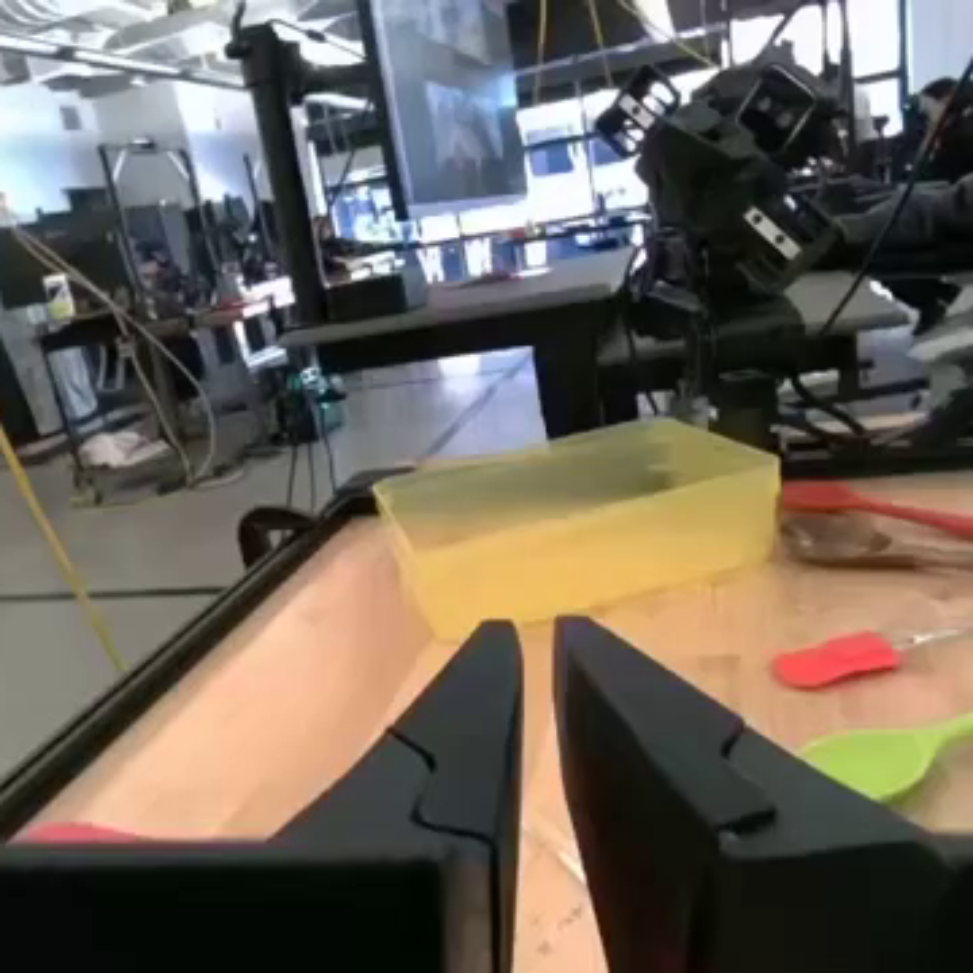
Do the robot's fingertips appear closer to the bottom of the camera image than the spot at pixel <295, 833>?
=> No.
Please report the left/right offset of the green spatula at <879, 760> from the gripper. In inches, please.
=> Something like 6.6 inches to the right.
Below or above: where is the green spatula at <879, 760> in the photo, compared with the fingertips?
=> In the photo, the green spatula at <879, 760> is below the fingertips.
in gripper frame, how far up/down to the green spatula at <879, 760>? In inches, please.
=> Move 6.7 inches down.
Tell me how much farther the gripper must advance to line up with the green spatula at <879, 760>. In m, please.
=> The green spatula at <879, 760>: 0.205 metres.
